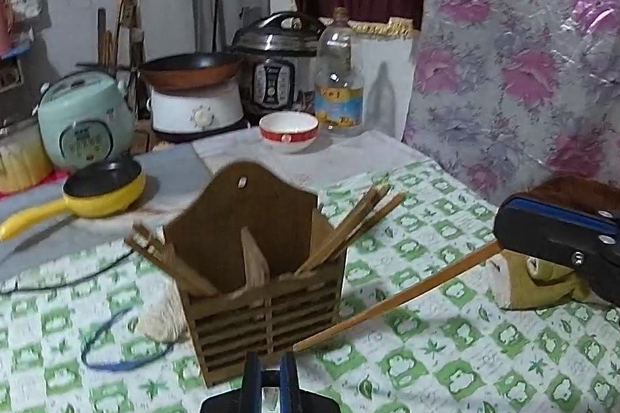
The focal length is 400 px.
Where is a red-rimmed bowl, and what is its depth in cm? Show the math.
Pixel: (288, 130)
Endpoints: (260, 132), (317, 132)
Apparent span = 317 − 260 = 57 px
Actual span ≈ 11.3 cm
Depth = focal length × actual span ÷ apparent span = 400 × 11.3 ÷ 57 = 79.3 cm
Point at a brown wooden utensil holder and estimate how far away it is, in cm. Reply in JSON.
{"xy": [269, 315], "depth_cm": 34.8}
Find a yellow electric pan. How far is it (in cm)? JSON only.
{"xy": [106, 192], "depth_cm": 61.1}
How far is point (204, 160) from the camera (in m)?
0.783
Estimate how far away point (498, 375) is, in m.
0.366
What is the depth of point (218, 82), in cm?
82.3
